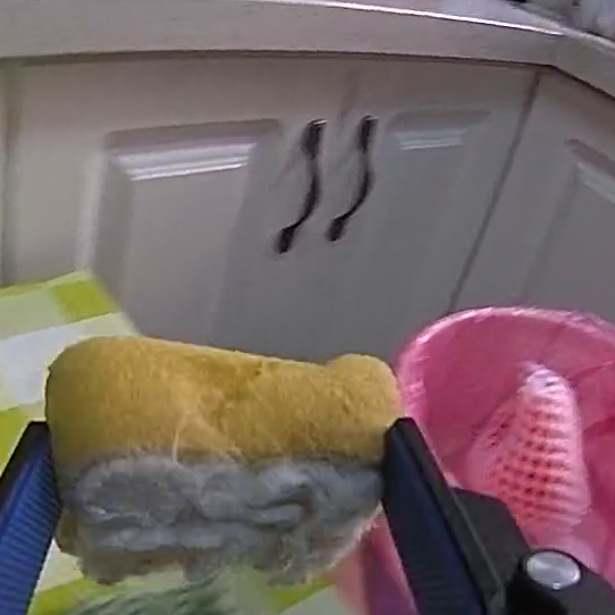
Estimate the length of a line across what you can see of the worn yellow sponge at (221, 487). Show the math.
Real size ≈ 4.1 cm
Edges: (221, 566), (222, 350)
Size in the image = √((222 − 221)² + (566 − 350)²) = 216 px
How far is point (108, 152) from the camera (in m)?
0.487
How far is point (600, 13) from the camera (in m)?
0.746
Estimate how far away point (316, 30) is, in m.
0.487
